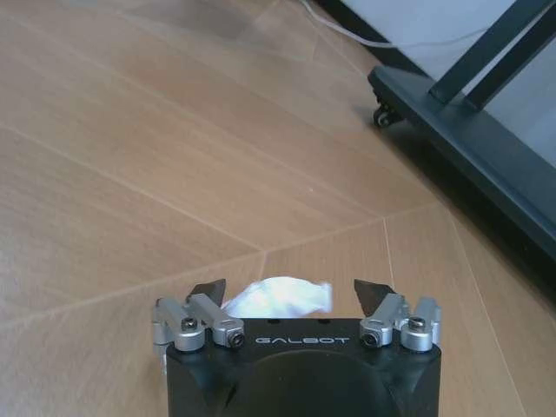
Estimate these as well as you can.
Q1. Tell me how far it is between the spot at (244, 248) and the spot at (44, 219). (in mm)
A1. 150

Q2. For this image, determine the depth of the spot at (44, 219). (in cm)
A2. 23.1

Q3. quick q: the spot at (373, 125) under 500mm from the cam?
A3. no

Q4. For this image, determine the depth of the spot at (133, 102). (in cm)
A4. 35.9

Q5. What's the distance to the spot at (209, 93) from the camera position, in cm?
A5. 44.3

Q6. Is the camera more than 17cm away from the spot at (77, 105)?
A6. yes

